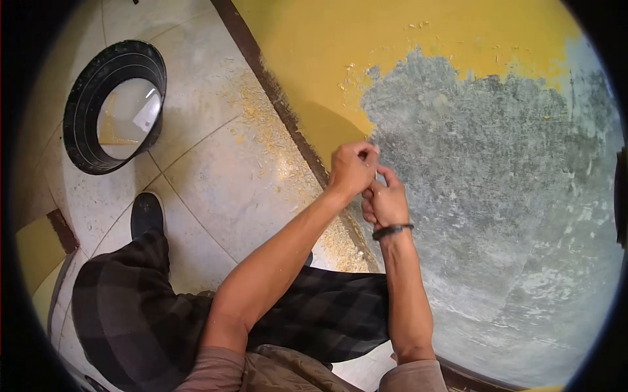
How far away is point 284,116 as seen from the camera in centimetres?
55.2

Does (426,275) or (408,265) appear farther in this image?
(426,275)

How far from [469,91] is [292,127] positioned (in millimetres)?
481

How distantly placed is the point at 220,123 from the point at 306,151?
274 millimetres

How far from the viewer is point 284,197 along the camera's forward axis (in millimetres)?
623

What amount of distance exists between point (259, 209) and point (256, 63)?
0.436m

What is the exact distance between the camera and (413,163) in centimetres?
34.4

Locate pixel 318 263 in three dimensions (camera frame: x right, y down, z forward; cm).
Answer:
(-1.4, 24.8, 72.7)

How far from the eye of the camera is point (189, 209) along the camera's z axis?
45.6 cm

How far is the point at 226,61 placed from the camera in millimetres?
438

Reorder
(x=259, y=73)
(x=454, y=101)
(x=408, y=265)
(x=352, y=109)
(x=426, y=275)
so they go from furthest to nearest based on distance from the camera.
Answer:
(x=426, y=275), (x=259, y=73), (x=352, y=109), (x=408, y=265), (x=454, y=101)

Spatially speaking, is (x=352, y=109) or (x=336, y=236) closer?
(x=352, y=109)

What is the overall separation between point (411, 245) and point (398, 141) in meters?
0.186

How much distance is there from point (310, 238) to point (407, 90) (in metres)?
0.264

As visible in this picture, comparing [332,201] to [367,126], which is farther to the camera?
[367,126]

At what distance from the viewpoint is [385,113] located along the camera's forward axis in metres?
0.315

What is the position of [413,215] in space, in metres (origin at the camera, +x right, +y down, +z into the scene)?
(0.215, 0.044, 0.440)

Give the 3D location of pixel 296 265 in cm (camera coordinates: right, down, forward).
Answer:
(-3.7, 9.9, 28.0)

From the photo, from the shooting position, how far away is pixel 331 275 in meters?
0.507

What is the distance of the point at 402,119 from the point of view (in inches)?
11.77

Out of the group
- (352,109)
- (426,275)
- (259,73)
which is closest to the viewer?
(352,109)

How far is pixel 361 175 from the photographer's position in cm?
31.4

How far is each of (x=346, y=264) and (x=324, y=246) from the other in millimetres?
158
